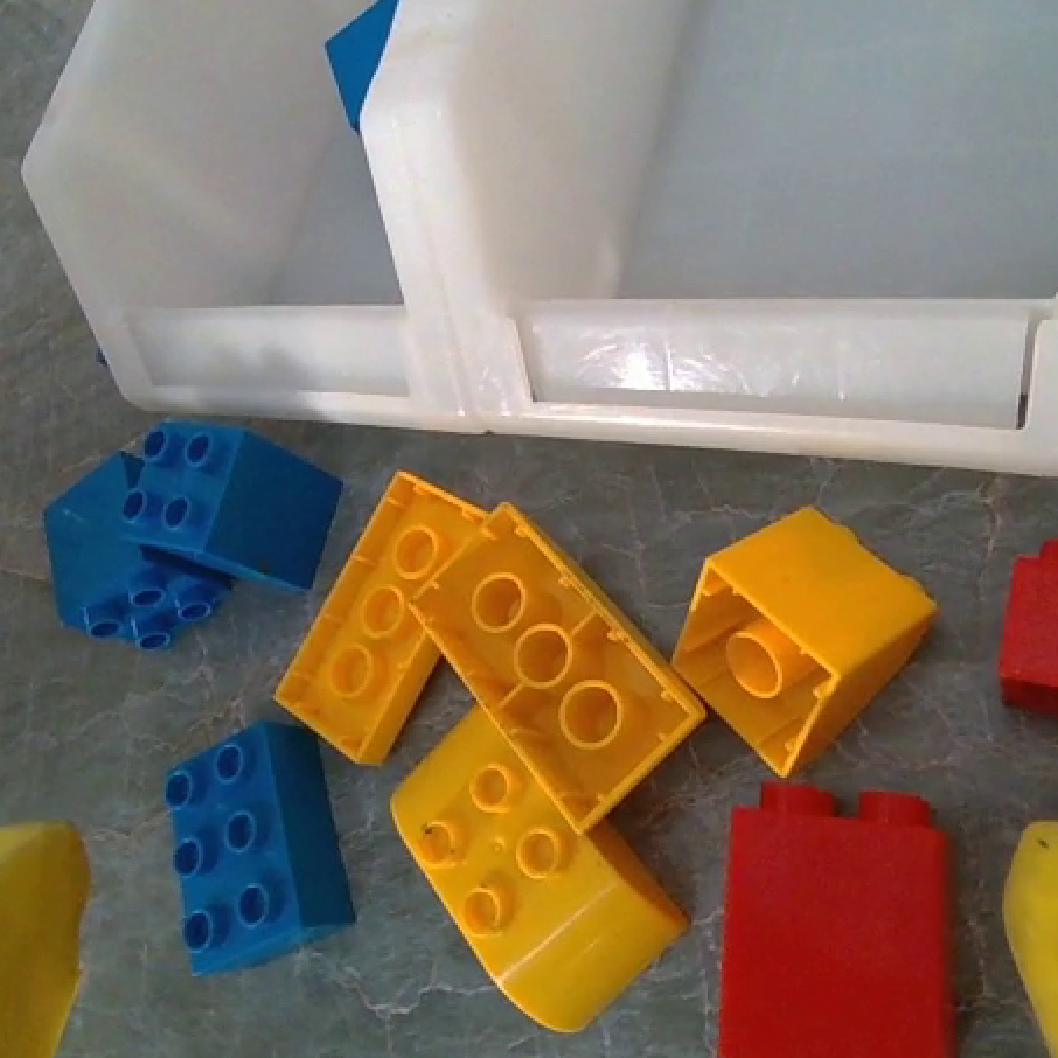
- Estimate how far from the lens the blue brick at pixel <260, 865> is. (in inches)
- 7.9 inches
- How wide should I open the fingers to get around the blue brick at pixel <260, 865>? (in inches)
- 1.4 inches
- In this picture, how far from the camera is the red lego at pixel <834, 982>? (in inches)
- 5.3 inches
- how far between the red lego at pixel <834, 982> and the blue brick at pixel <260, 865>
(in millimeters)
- 125 millimeters
